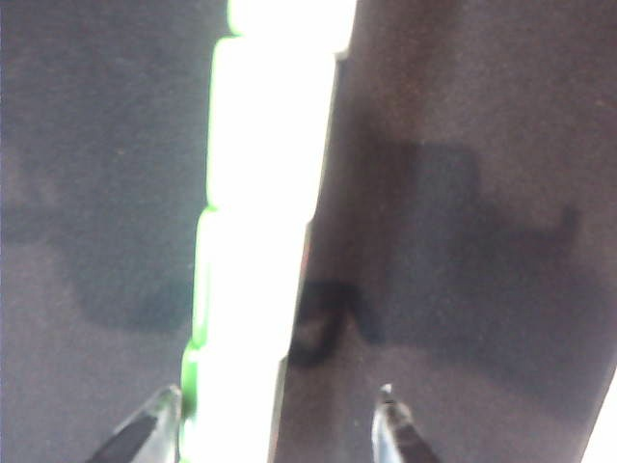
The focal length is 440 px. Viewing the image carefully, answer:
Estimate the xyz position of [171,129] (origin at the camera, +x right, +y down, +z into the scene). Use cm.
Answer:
(-4.4, -3.1, 13.2)

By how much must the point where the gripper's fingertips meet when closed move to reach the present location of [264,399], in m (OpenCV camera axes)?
(-0.003, 0.003, 0.012)

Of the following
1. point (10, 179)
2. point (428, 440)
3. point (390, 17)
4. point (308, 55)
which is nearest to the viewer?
point (308, 55)

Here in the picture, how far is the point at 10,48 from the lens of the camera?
128 mm

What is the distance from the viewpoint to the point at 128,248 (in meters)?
0.146

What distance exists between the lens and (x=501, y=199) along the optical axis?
13.1cm

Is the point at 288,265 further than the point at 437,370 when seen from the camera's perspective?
No

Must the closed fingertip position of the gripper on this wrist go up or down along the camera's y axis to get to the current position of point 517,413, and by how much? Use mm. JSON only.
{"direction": "down", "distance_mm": 26}

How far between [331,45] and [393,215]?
0.214 ft

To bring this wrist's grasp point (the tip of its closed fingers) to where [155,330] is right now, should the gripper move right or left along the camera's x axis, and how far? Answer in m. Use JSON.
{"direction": "left", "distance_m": 0.048}

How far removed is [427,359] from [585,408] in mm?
58

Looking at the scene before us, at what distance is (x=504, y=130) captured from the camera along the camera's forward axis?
0.409 ft

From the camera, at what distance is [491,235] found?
0.135 metres

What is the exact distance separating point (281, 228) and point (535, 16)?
88 millimetres

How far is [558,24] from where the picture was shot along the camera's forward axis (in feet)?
0.377

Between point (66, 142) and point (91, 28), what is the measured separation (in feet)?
0.114

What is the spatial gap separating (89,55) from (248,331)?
0.093 meters

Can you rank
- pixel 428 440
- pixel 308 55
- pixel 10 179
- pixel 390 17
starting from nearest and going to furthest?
1. pixel 308 55
2. pixel 390 17
3. pixel 10 179
4. pixel 428 440

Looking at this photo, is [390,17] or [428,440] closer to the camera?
[390,17]

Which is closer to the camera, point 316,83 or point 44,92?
point 316,83

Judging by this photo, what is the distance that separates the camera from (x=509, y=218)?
5.22 inches

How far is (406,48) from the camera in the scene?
0.120m

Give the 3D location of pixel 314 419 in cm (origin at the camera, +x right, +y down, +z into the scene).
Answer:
(-0.1, 6.9, 16.3)

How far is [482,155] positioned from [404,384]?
0.082 m

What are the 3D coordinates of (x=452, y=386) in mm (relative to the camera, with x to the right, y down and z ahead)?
(47, 54, 153)

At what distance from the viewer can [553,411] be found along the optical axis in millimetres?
153

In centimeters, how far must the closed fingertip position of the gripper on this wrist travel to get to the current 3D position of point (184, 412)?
3.1
